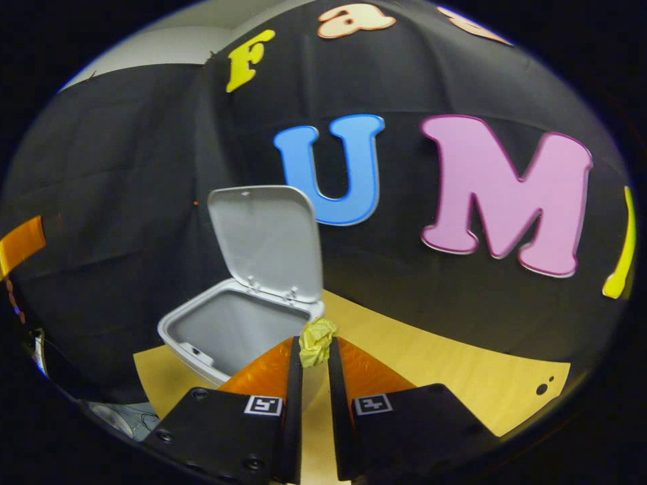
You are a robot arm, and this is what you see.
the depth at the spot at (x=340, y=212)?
Somewhere near 54.2 centimetres.
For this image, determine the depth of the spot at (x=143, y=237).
It's about 69.9 centimetres away.
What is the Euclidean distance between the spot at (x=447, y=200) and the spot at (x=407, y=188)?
Looks like 8.9 centimetres.
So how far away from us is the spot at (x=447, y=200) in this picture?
That's 35.5 centimetres.
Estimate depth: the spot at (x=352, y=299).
The depth is 70.9 centimetres.
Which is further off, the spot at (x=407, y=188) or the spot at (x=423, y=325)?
It's the spot at (x=423, y=325).
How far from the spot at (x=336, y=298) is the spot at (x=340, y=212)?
About 39.8 centimetres, straight-line.
